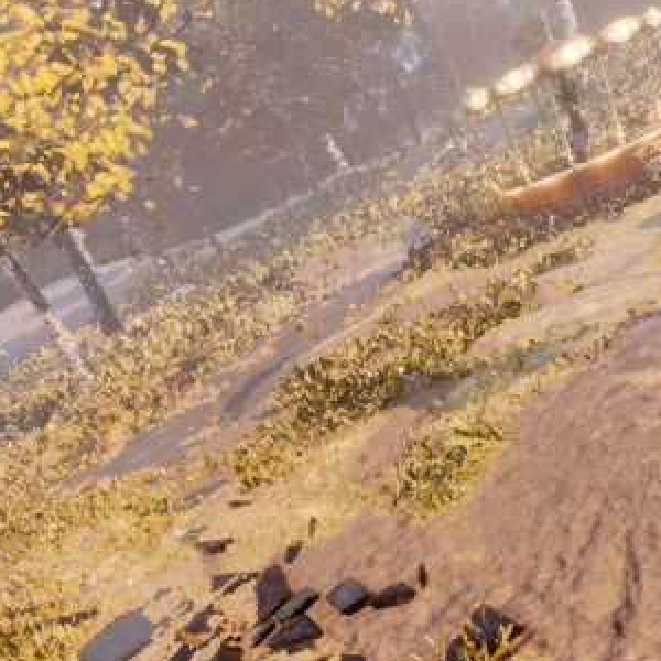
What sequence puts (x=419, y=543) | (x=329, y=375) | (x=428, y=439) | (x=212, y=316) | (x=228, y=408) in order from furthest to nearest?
(x=212, y=316) > (x=228, y=408) > (x=329, y=375) > (x=428, y=439) > (x=419, y=543)

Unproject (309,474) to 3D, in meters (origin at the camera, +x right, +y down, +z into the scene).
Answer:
(-0.34, 2.51, 12.20)

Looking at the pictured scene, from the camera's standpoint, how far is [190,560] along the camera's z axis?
451 inches

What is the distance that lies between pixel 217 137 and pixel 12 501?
5268cm

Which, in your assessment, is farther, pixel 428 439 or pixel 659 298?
pixel 659 298

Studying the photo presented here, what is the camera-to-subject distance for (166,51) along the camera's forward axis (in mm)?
46790

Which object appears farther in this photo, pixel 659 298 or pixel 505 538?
pixel 659 298

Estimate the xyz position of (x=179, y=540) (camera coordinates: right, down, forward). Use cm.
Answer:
(-253, 363, 1224)

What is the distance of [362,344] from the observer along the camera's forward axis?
1975cm

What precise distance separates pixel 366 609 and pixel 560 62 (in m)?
22.9

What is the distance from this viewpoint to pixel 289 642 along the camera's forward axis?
25.3ft

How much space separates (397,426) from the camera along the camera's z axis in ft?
41.0

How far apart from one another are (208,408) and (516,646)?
20.6 metres

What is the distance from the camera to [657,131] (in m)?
26.0

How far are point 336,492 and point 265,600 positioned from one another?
268cm

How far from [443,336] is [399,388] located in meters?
1.82

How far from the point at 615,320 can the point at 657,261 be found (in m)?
4.23

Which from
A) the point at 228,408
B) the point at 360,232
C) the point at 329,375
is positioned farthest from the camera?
the point at 360,232

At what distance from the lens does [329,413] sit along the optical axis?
14283 mm

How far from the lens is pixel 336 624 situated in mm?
7701

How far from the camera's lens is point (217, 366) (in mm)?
33719

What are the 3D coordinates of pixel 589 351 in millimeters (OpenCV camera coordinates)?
(4247, 320, 11215)

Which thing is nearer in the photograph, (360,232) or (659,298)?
(659,298)
